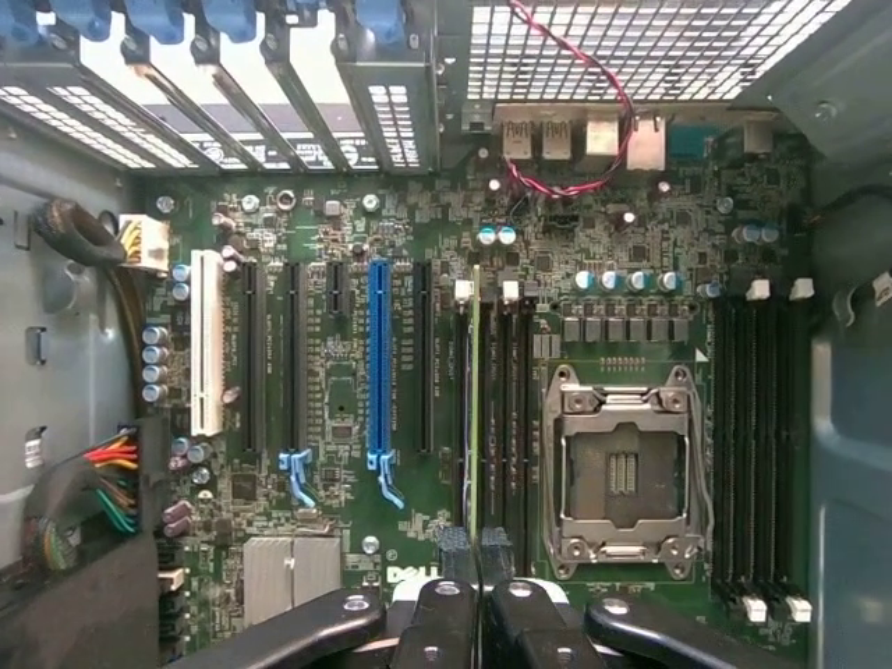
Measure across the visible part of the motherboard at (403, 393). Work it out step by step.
Real span ≈ 31.3 cm
Opposite edges: (149, 392), (802, 396)
Span in pixels = √((802 - 149)² + (396 - 392)²) = 653 px
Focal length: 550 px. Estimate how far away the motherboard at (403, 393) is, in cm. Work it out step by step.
Depth = focal length · real span / span in pixels = 550 · 31.3 / 653 = 26.4 cm
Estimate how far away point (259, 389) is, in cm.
26.0
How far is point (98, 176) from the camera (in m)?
0.24
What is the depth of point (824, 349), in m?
0.26
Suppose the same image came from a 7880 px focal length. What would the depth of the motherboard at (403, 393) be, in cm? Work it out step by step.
Depth = focal length · real span / span in pixels = 7880 · 31.3 / 653 = 377.7 cm
